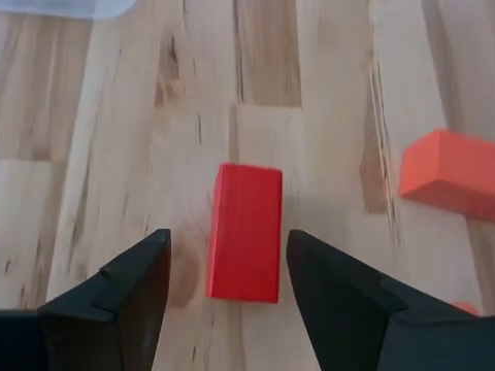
Sliding the red block seen at x=244, y=245 straight sideways in the image until it meets the orange block seen at x=470, y=191, which direction would it travel: right or left?
A: left
B: right
Answer: B
Sweeping the red block seen at x=244, y=245 farther from the orange block seen at x=470, y=191: fingers go on which side of the red block seen at x=244, y=245, left or right, in the camera view?
A: left
B: right
Answer: B
